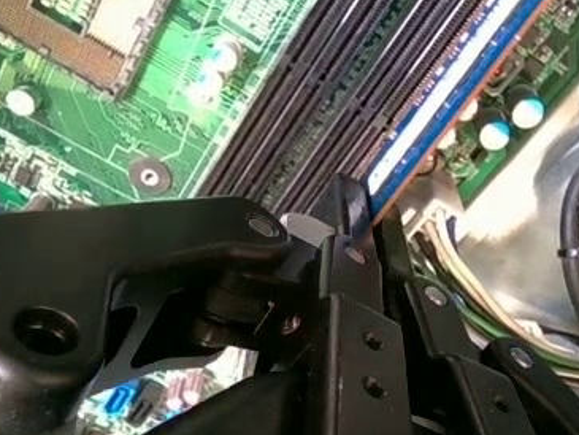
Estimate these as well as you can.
Estimate depth: the spot at x=432, y=43. In centimetres, please. Answer: around 15.2 cm
What's the length of the vector from the spot at x=429, y=302 to the spot at x=42, y=126 in centimetres? Answer: around 11.9 cm
the depth at the spot at x=419, y=191 in centimetres? Answer: around 16.0 cm
the camera and the spot at x=42, y=126 more than 13 cm apart? Write 1 for yes and 0 for no. Answer: 1
Quick one: how much further out is the spot at x=517, y=57 than the spot at x=3, y=370 in centimetres? Answer: around 8.7 cm
